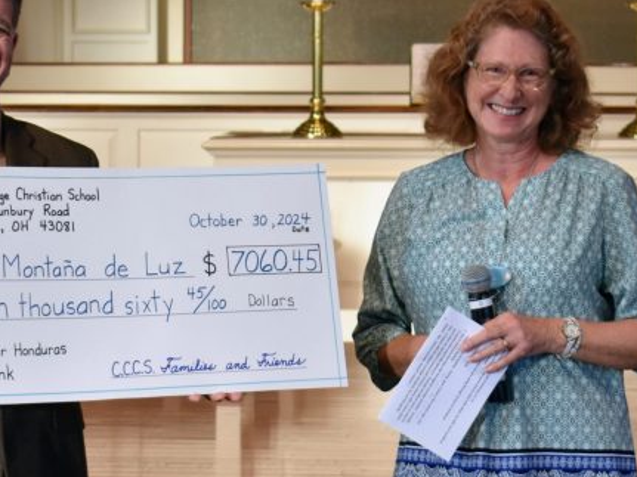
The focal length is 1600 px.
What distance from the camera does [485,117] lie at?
2.18 metres

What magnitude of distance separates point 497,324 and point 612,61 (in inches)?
322

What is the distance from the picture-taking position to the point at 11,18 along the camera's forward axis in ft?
6.47

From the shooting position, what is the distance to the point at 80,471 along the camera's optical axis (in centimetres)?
207

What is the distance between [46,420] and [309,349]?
0.38 m

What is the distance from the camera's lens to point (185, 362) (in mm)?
2116

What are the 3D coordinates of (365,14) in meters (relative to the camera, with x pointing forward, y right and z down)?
(10.01, 0.29, -1.40)

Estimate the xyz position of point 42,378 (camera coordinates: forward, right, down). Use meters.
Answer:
(2.01, -0.35, 0.18)

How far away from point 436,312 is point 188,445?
235 centimetres

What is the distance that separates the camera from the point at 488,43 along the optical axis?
219 cm

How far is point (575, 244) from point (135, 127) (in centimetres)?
513

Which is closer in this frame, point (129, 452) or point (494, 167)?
point (494, 167)

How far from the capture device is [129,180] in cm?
210

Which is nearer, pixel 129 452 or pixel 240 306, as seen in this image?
pixel 240 306

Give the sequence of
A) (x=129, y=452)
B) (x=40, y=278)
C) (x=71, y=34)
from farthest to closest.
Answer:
(x=71, y=34), (x=129, y=452), (x=40, y=278)

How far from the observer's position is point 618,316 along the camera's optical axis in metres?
2.18

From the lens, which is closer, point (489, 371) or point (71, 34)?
point (489, 371)

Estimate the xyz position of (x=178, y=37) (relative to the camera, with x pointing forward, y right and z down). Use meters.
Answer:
(10.04, -0.88, -1.26)

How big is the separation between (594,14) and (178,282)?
27.1 ft

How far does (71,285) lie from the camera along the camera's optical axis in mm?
2069

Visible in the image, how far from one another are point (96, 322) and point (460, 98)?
1.99 feet

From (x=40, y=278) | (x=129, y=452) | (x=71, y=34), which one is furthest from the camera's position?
(x=71, y=34)

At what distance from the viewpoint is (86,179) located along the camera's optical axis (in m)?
2.07
